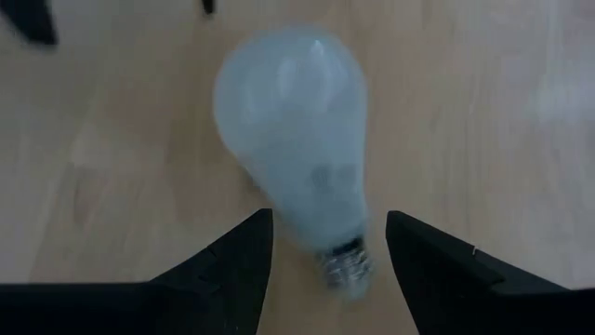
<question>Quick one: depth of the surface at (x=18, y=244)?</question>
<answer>0.128 m</answer>
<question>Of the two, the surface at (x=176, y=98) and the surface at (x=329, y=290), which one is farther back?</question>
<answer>the surface at (x=176, y=98)</answer>
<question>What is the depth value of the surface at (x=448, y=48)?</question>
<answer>0.174 m</answer>
